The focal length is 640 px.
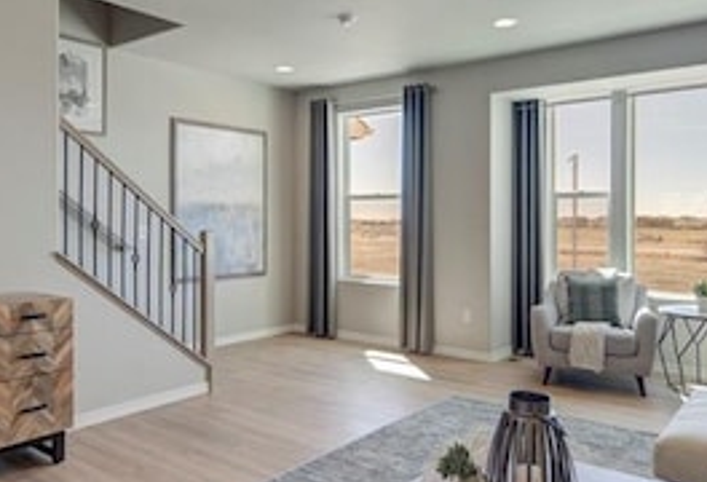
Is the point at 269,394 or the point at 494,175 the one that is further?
the point at 494,175

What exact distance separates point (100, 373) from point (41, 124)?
1542 mm

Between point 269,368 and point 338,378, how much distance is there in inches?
27.2

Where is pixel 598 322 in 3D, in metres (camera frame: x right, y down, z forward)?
(1.89, 0.64, 4.99)

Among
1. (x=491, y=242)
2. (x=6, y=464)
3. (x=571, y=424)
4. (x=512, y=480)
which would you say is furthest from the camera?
(x=491, y=242)

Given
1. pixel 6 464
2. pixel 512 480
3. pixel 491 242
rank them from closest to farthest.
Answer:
pixel 512 480
pixel 6 464
pixel 491 242

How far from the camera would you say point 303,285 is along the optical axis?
714cm

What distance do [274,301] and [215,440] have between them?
338cm

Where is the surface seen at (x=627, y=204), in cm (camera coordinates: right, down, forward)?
(232, -30, 548)

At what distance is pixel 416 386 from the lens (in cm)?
488

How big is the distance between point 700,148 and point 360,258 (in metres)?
3.35

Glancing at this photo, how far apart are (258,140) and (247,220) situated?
86 cm

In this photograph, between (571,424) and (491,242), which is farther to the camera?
(491,242)

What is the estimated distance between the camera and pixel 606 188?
562 centimetres

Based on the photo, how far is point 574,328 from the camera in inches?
191

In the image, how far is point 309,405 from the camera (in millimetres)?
4371

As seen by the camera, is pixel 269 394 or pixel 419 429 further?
pixel 269 394

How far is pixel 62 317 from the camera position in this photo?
3.25 meters

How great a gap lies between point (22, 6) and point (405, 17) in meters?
2.42

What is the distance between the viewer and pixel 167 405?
4271 mm

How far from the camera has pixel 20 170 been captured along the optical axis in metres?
3.57

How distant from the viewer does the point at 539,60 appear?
535 cm

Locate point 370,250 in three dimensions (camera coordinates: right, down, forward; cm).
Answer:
(17, 10, 683)
